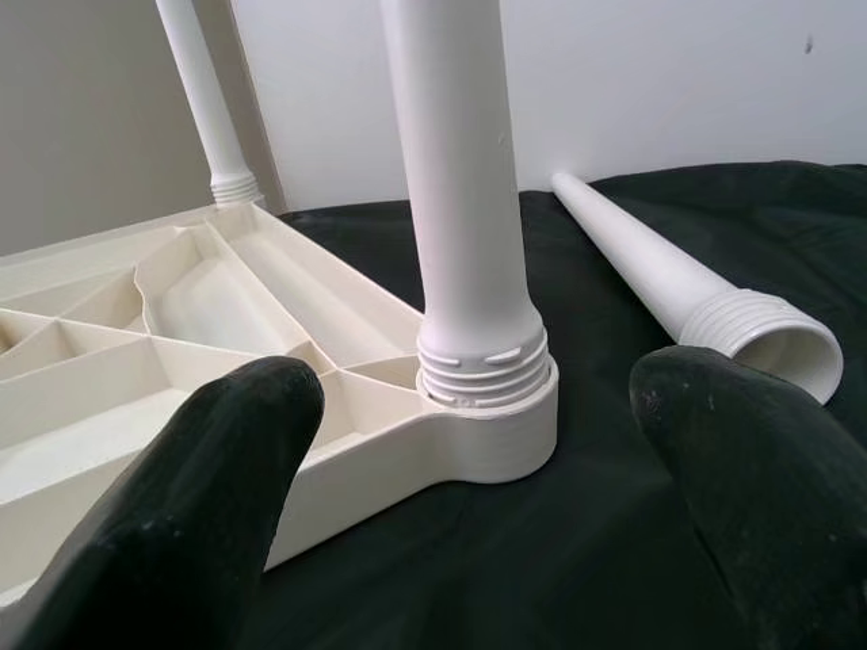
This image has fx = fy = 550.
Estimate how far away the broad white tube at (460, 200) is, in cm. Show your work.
Real span: about 3.5 cm
Endpoints: (412, 206), (516, 195)
Apparent span = sqrt((516 - 412)^2 + (206 - 195)^2) = 105 px
Distance = focal length * real span / apparent span = 550 * 3.5 / 105 = 18.3 cm
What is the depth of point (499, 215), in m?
0.179
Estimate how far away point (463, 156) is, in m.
0.167
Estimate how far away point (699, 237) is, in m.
0.393
